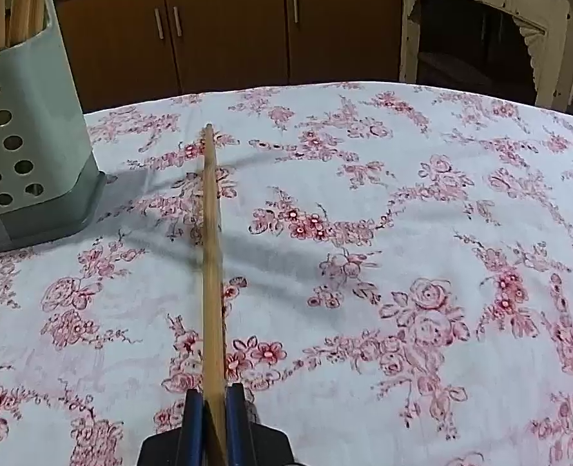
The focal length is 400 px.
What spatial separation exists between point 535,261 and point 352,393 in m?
0.132

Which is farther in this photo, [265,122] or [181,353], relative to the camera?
[265,122]

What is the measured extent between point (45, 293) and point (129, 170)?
0.344 ft

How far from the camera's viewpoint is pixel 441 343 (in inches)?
5.66

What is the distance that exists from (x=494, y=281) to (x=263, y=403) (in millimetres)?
122

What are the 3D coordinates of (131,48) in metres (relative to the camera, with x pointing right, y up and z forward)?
(-0.479, 0.641, 1.164)

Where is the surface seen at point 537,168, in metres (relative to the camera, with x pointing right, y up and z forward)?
(0.198, 0.058, 0.265)

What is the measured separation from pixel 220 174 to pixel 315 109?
0.379ft

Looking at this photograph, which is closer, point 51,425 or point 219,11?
point 51,425

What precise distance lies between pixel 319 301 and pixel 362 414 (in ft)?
0.167

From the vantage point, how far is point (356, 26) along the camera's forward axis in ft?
4.132

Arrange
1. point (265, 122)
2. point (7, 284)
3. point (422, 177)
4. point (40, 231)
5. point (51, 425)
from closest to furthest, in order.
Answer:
1. point (51, 425)
2. point (7, 284)
3. point (40, 231)
4. point (422, 177)
5. point (265, 122)

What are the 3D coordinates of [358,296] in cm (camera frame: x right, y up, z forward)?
(3.0, -2.5, 16.1)

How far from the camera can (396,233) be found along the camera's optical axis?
19.3 cm

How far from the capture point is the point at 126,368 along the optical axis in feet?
0.430

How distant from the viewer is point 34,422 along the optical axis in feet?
0.362

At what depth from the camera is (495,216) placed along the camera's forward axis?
210 millimetres

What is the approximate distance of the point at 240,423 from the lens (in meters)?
0.094

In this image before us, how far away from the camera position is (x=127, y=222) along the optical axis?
197mm

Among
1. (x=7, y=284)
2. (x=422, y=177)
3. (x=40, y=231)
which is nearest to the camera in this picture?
(x=7, y=284)

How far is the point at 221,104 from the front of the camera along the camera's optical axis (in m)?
0.308

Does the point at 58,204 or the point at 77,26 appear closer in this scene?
the point at 58,204

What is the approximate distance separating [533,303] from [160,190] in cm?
20.5
